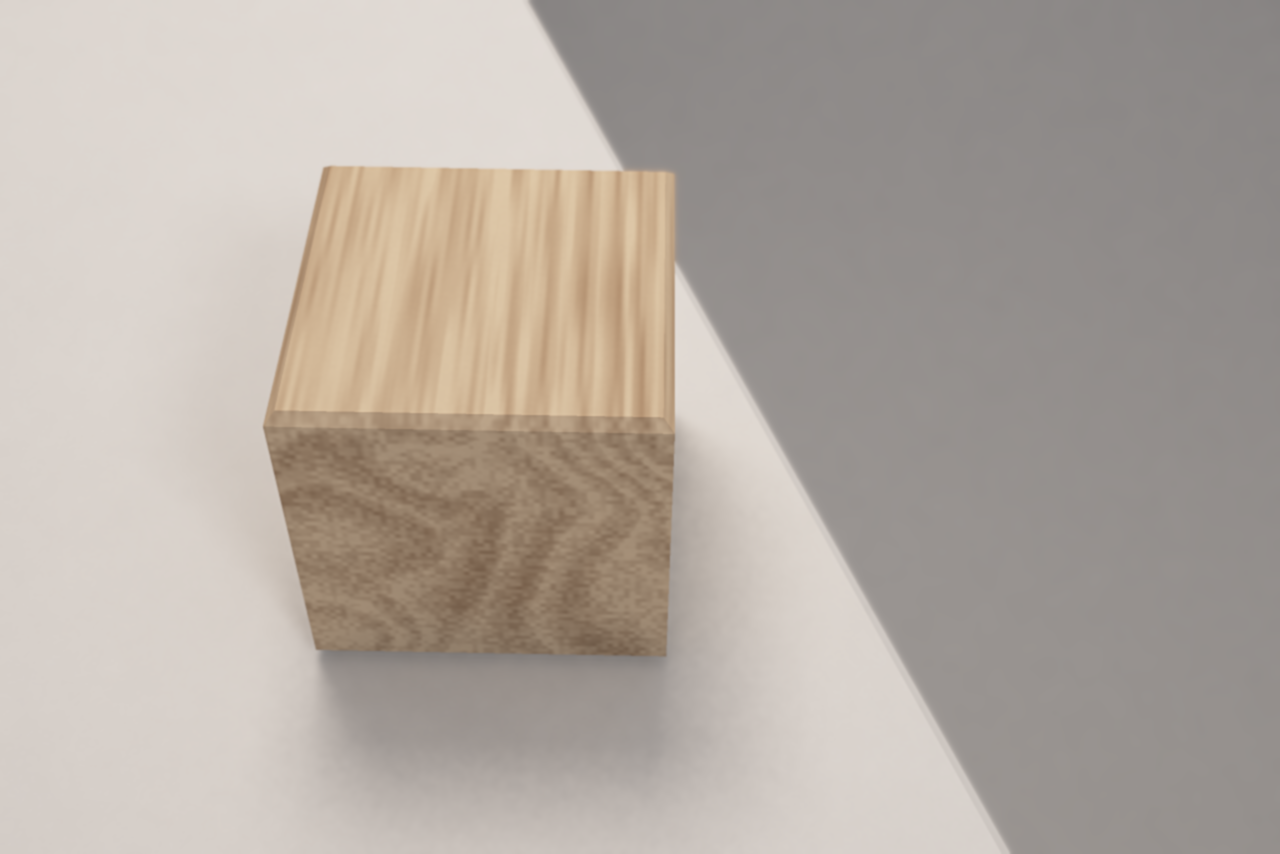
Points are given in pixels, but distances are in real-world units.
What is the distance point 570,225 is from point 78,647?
3.58 inches

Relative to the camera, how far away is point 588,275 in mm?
208

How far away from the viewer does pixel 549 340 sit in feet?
0.656

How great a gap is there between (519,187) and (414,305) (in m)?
0.026

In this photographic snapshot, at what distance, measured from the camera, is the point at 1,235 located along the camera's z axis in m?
0.286

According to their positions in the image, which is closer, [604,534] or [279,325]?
[604,534]

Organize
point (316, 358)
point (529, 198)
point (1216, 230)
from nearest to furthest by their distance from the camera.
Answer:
1. point (316, 358)
2. point (529, 198)
3. point (1216, 230)

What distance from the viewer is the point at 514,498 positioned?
0.659 ft

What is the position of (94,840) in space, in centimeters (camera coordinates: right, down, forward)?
(-7.0, 5.3, 20.7)

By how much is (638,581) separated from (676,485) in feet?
0.124

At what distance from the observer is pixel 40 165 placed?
0.299 meters

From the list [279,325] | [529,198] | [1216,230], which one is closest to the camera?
[529,198]

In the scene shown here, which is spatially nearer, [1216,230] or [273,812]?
[273,812]

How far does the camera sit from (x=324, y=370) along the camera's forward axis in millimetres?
196

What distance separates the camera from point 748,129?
1.833 m

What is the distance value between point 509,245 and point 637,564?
45 mm

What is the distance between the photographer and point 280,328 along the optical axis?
271 mm

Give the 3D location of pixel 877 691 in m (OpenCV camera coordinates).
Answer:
(0.033, 0.036, 0.224)

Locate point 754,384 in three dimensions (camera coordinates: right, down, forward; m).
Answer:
(0.110, -0.041, 1.563)

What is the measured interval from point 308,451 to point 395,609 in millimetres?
33

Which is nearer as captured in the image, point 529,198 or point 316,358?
point 316,358

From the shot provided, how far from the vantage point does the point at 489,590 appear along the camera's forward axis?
0.705 ft

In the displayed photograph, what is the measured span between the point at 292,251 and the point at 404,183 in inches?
2.75
